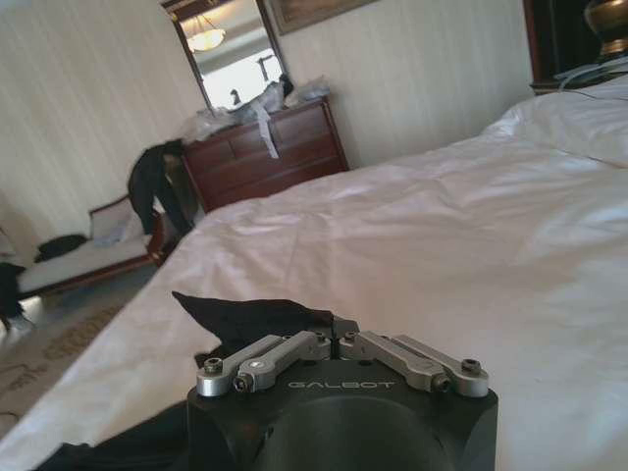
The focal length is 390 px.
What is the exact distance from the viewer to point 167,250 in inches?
115.27

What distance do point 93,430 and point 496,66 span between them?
337.9cm

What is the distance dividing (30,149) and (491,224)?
3.922m

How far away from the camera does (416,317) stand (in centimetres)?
47.6

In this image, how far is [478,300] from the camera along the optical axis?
461 mm

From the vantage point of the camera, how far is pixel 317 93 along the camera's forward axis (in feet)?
8.574

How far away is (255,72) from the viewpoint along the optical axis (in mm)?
3008

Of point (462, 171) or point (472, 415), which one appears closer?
point (472, 415)

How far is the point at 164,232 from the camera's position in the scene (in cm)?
275.6

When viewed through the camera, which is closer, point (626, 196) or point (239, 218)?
point (626, 196)

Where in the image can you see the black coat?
(245, 317)

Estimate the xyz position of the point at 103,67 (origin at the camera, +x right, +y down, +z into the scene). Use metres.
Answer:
(-1.653, -1.382, 3.078)

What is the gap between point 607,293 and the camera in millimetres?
396

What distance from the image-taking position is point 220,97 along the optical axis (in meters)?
3.083

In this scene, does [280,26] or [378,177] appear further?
[280,26]

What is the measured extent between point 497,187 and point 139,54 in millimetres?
3142

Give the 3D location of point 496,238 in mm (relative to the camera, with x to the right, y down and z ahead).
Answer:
(291, 1, 595)

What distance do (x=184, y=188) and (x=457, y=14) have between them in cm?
242.3
